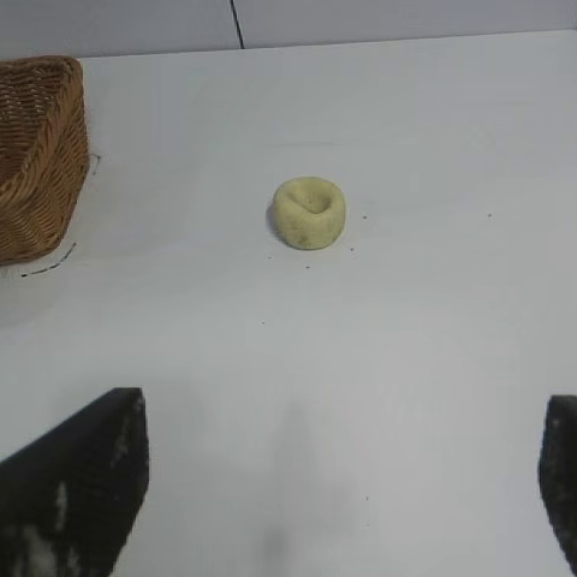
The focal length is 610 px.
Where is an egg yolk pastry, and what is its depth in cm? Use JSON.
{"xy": [309, 213], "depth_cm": 45.8}
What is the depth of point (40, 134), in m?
0.451
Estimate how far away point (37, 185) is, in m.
0.437
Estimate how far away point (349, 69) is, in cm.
66.3
